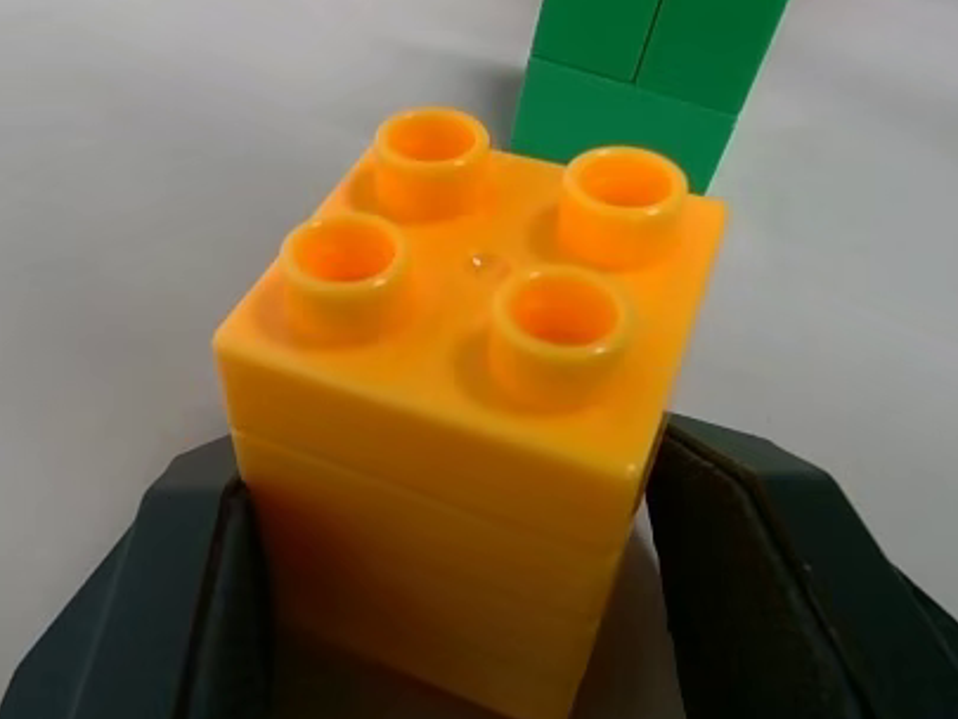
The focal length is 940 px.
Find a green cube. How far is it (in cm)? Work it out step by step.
Position in the image: (571, 109)
Edges: (519, 102), (720, 160)
Apparent span = √((720 - 519)² + (160 - 102)²) = 209 px
Real span ≈ 3.1 cm
Depth = focal length × real span / apparent span = 940 × 3.1 / 209 = 13.9 cm
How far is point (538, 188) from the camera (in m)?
0.09
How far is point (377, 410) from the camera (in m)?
0.07
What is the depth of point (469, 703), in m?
0.09
